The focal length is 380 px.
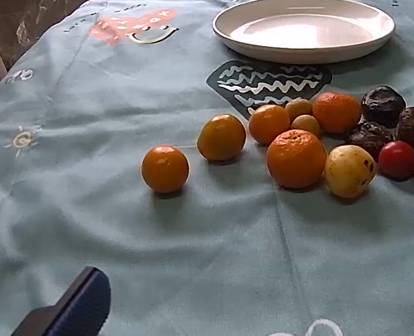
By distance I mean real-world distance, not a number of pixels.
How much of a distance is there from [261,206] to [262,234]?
0.03 metres

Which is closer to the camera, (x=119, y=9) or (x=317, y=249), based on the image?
(x=317, y=249)

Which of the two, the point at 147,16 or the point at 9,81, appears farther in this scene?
the point at 147,16

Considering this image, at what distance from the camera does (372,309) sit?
19.2 cm

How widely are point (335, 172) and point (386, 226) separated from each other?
55mm

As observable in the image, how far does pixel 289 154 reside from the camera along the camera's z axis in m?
0.28

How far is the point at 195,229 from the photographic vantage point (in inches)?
10.76

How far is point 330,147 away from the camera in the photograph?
0.32 meters

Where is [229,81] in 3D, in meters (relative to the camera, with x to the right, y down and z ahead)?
(0.025, -0.100, 0.434)

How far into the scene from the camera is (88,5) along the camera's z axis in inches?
31.42

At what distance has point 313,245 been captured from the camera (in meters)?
0.24

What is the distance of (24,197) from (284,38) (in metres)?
0.39

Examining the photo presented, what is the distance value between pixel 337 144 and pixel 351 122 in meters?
0.02

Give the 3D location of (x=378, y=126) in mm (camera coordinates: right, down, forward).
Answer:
(148, -36, 307)

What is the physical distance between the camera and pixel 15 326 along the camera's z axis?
22.0 cm

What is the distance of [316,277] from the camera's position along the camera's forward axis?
0.22m

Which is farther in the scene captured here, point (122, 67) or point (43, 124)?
point (122, 67)
